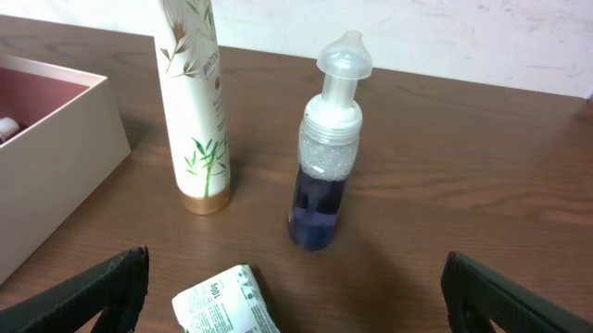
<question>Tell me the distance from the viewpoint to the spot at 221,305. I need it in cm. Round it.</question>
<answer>20 cm</answer>
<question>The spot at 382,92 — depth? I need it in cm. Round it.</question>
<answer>52 cm</answer>
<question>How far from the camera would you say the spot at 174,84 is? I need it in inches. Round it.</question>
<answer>8 in</answer>
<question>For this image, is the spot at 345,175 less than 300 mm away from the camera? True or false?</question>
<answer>true</answer>
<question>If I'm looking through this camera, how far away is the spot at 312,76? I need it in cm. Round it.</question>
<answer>53 cm</answer>
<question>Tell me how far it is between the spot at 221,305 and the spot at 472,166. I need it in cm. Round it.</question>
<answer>35 cm</answer>
